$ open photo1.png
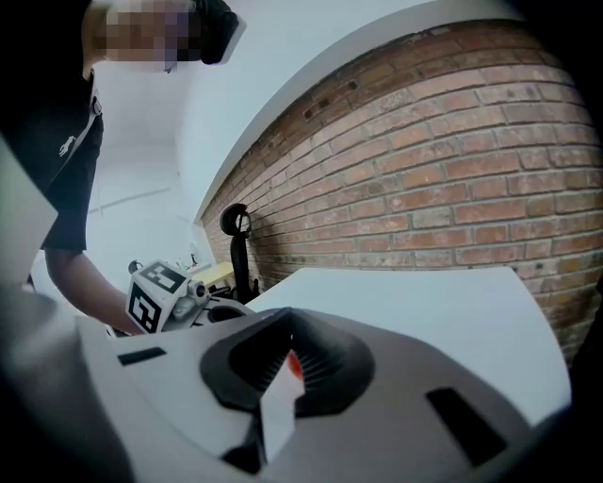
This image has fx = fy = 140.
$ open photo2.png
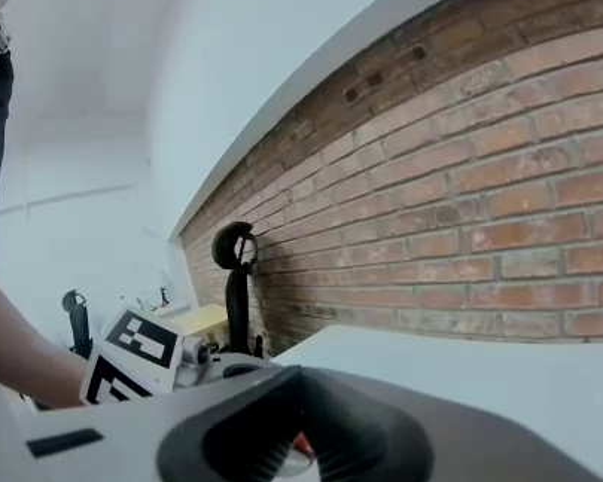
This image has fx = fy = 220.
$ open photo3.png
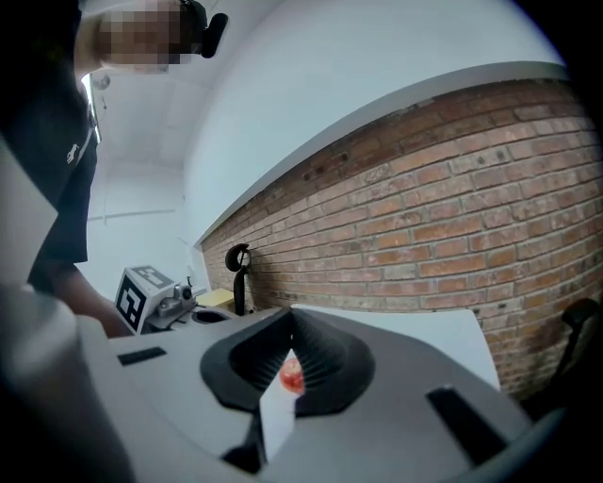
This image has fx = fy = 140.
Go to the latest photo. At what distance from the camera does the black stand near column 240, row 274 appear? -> about 701 millimeters
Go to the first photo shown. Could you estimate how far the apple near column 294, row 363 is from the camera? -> about 177 millimeters
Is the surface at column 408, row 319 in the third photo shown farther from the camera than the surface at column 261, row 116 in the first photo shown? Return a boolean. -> false
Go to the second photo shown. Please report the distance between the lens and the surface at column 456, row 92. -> about 335 millimeters
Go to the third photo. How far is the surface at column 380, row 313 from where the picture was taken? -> about 471 millimeters
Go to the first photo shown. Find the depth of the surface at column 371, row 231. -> about 432 millimeters
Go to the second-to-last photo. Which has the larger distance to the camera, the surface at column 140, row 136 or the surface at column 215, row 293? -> the surface at column 140, row 136
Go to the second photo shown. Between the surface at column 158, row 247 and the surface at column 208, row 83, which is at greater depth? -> the surface at column 158, row 247
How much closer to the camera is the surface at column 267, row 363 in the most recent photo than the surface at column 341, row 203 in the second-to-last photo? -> 522 millimeters
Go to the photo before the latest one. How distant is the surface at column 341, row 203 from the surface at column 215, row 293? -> about 1342 millimeters
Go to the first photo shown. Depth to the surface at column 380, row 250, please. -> about 430 millimeters
